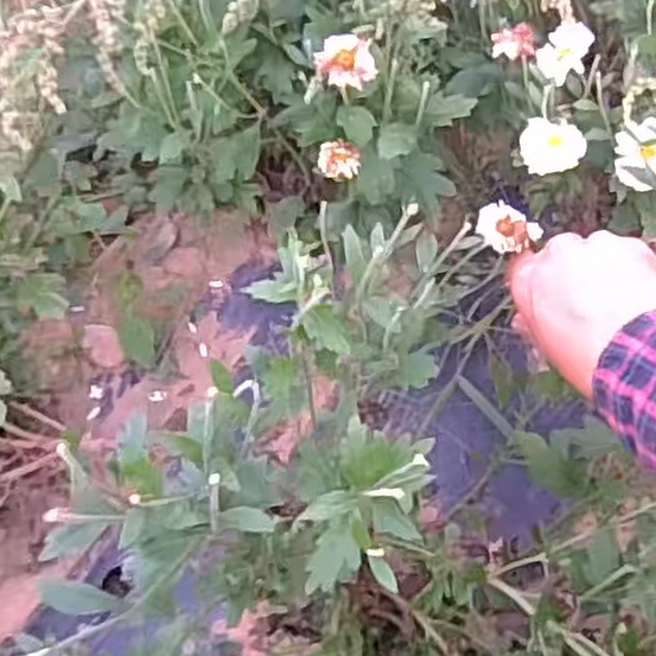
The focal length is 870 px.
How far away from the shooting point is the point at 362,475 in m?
0.37

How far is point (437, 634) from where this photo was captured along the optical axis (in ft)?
1.69

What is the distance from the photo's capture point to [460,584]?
20.17 inches

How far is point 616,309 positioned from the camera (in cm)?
40.3

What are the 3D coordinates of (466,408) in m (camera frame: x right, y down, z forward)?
(0.123, 0.069, 0.763)

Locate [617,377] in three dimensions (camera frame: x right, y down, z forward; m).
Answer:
(0.126, 0.022, 0.367)

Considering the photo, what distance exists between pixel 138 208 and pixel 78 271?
85 millimetres

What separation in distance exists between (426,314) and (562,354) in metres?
0.12

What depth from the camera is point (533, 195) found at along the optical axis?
0.74 metres

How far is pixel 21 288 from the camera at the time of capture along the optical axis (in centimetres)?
67.9

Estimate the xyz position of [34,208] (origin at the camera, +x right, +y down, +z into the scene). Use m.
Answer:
(-0.208, -0.090, 0.665)

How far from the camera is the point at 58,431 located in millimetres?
756

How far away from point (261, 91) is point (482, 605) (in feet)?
1.25

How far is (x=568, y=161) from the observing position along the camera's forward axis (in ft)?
1.62

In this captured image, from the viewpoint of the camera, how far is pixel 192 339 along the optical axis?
0.83m
